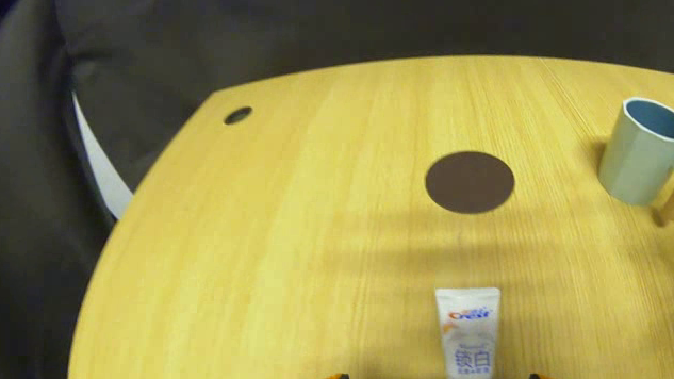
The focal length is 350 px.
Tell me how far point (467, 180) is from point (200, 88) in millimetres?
600

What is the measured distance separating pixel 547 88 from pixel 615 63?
0.733 ft

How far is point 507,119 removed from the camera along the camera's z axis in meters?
0.36

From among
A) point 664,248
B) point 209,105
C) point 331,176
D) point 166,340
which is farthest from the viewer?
point 209,105

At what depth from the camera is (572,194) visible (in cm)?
25.7

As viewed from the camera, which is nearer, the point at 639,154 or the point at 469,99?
the point at 639,154

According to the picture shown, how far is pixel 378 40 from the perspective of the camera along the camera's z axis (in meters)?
0.53

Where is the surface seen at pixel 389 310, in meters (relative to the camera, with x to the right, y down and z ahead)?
(0.035, 0.100, 0.233)

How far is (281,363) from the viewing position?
0.23 metres

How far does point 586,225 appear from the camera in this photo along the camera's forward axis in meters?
0.23

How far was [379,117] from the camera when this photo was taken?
0.42 m

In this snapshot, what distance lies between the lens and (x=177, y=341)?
0.27 meters

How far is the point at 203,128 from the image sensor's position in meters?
0.55

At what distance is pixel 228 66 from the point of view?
613 mm

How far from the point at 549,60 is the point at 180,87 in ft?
2.36

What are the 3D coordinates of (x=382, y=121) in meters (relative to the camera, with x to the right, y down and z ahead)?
(0.053, -0.095, 0.412)

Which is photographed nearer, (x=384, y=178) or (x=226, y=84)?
(x=384, y=178)

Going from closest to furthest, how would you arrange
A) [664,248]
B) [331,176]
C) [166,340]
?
[664,248], [166,340], [331,176]

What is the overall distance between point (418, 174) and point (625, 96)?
351 millimetres

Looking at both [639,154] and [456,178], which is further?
[456,178]

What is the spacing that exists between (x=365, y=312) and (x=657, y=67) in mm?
676

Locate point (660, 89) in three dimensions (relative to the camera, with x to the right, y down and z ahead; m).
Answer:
(0.486, -0.214, 0.338)

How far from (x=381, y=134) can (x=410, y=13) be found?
0.28 metres
